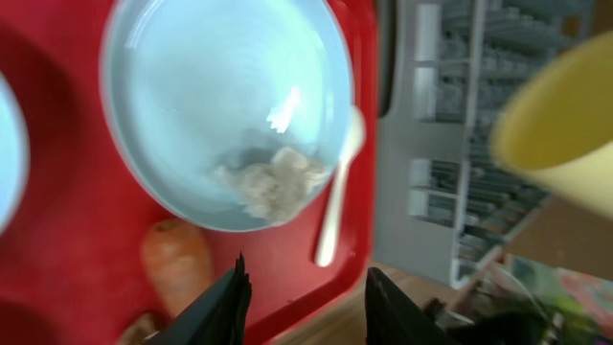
> What's the camera's distance to the point at <524, 220>? Answer in meters.
0.440m
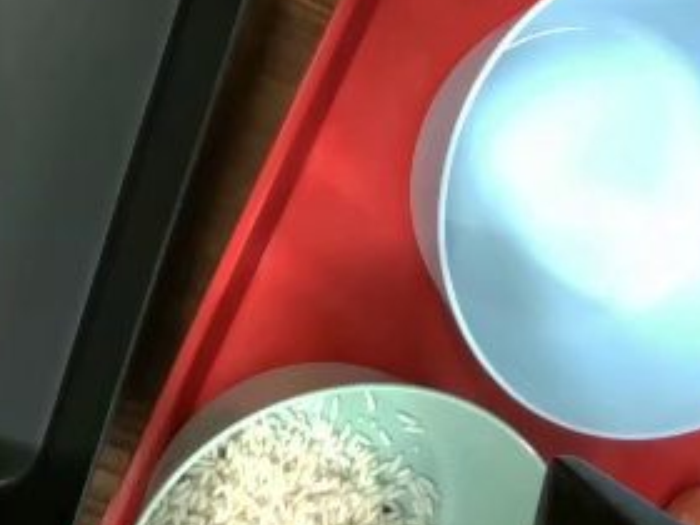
> What's the camera's distance to the point at <43, 446>? Answer in meters.
0.221m
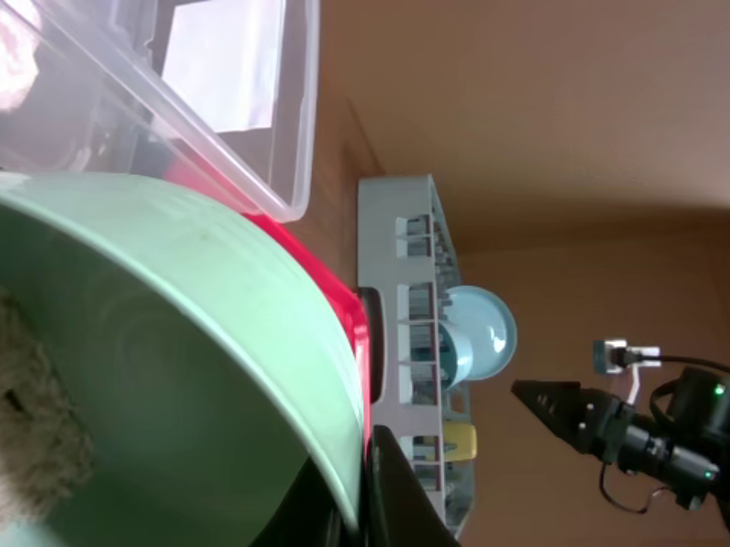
> What's the camera's distance to the point at <350, 213>? Answer in meters.
0.638m
